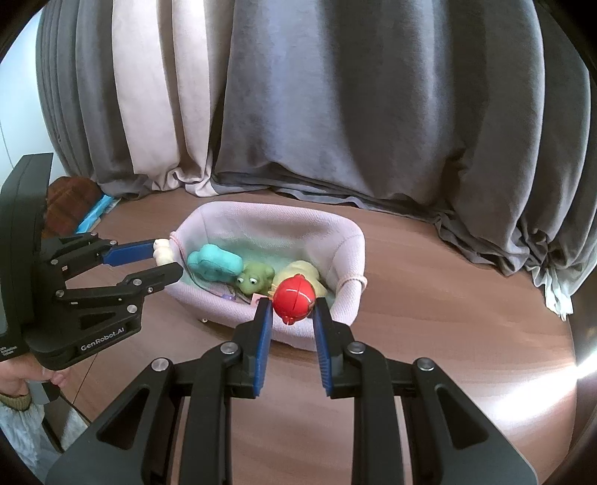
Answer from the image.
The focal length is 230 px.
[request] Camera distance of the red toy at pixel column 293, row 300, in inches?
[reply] That's 4.2in.
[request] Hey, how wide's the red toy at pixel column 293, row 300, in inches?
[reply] Just about 0.9in.
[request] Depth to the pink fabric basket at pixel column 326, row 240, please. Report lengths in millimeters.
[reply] Somewhere near 277mm.
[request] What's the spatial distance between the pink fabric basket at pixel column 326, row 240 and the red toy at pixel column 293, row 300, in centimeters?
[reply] About 17.9cm, straight-line.
